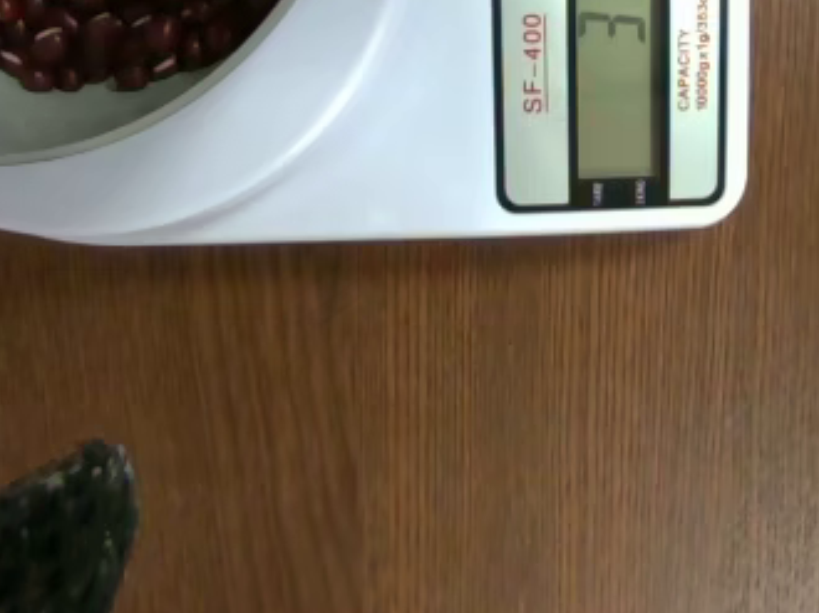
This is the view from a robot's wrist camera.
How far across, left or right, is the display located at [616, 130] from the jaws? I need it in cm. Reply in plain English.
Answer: Seen from the wrist camera, the display located at [616, 130] is offset from the fingertips by 2.3cm right.
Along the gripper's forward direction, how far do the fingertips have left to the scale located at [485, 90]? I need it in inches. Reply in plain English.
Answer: The scale located at [485, 90] lies ahead of the gripper tips, along the gripper axis, by 4.3in.
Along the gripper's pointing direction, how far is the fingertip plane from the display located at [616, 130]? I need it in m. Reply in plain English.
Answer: The remaining forward travel before the fingers are even with the display located at [616, 130] is 0.111m.
